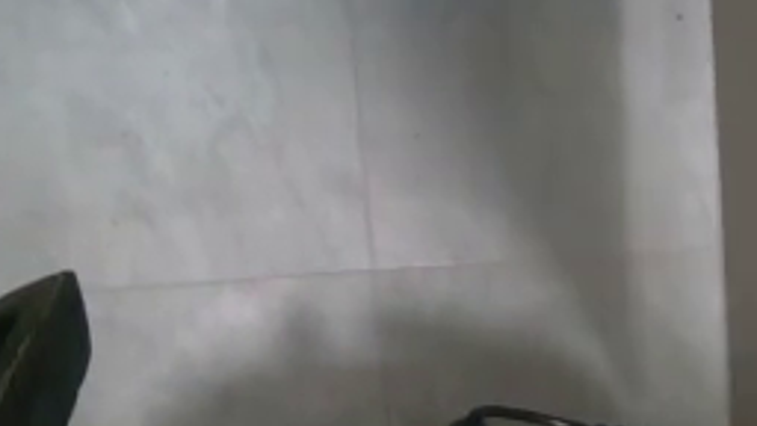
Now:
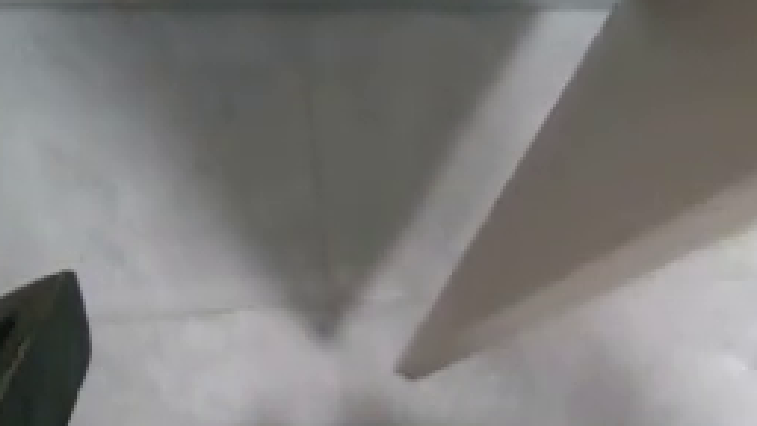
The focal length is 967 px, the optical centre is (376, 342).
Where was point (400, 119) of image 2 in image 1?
[454, 66]
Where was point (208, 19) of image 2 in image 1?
out of view
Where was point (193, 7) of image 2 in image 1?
out of view
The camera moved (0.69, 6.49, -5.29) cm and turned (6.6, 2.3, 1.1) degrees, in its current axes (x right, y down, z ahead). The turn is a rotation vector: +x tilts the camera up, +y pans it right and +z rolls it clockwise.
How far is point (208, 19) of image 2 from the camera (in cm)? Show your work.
Match in image 1: out of view, so can't triangulate
Depth ≈ 85.0 cm
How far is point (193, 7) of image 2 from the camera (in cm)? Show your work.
Match in image 1: out of view, so can't triangulate
Depth ≈ 84.6 cm
